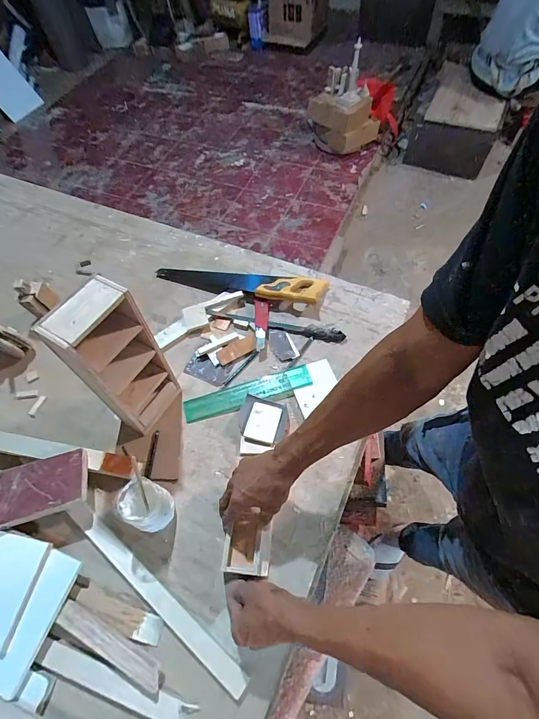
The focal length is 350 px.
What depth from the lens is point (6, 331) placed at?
733mm

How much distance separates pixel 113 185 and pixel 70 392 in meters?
2.074

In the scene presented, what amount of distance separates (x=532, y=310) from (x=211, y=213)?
1985mm

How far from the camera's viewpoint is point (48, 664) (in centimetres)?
48.9

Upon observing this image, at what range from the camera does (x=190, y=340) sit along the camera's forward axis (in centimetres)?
77.2

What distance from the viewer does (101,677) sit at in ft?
1.555

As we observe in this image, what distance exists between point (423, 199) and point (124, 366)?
6.638 ft

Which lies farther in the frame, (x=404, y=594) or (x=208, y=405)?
(x=404, y=594)

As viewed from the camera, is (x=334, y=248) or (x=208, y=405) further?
(x=334, y=248)

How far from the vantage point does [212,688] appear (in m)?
0.469

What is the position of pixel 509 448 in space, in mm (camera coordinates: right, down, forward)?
(201, 75, 295)

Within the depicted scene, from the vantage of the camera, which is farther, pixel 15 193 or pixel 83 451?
pixel 15 193

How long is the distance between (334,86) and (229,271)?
1.697 meters

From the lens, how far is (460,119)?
1915mm

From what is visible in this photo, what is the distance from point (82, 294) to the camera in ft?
1.545

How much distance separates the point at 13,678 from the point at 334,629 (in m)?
0.442

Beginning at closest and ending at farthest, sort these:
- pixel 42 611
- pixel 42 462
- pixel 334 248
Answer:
pixel 42 611, pixel 42 462, pixel 334 248

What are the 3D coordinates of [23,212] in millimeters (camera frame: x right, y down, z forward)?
(-771, -460, 1103)

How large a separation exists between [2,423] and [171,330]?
1.216ft

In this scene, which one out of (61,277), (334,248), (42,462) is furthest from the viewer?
(334,248)

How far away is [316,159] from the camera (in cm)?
208.3

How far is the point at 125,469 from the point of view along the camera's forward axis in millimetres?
599

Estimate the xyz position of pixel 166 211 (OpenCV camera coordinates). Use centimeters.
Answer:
(-61.3, -88.6, 210.5)
